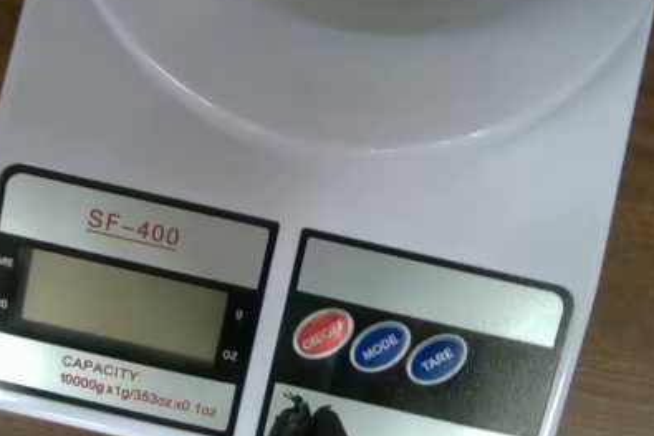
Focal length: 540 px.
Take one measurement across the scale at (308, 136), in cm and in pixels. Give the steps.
Actual span ≈ 15.1 cm
Edge pixels: (1, 105), (604, 239)
Span in pixels = √((604 − 1)² + (239 − 105)²) = 618 px
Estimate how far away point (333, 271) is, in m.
0.131
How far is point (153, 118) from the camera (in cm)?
12.9
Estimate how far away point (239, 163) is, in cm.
12.9
